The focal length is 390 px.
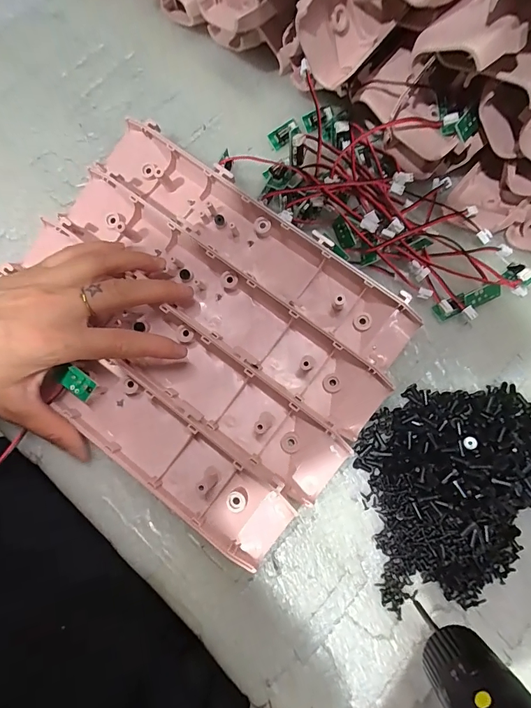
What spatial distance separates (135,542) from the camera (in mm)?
254

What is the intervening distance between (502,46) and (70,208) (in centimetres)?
30.2

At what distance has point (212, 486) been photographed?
262 mm

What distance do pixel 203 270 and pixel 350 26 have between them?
0.189 metres

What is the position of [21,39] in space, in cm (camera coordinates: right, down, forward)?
(-24.6, -31.7, 39.6)

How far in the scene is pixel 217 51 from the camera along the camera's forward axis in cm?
35.3

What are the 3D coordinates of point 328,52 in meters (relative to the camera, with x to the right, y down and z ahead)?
(0.040, -0.191, 0.249)

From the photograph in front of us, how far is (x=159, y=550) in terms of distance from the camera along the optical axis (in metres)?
0.253

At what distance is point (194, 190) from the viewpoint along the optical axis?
31.3 cm

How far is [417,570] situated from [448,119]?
306mm

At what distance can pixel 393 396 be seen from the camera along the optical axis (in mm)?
282

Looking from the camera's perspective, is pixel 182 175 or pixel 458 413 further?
pixel 182 175

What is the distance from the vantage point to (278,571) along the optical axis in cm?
25.1

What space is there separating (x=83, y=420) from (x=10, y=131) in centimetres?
26.1

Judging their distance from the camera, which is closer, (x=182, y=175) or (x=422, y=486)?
(x=422, y=486)

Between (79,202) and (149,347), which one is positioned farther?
(79,202)

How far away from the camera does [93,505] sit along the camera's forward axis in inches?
10.28

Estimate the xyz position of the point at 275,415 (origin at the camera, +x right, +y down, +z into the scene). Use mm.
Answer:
(7, 43, 278)

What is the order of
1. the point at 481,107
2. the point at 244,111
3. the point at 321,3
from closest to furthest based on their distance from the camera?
the point at 321,3 < the point at 481,107 < the point at 244,111

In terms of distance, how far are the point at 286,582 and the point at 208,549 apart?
54mm

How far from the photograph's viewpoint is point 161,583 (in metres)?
0.250

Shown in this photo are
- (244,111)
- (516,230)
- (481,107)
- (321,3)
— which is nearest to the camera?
(321,3)

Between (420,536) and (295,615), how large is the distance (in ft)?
0.302
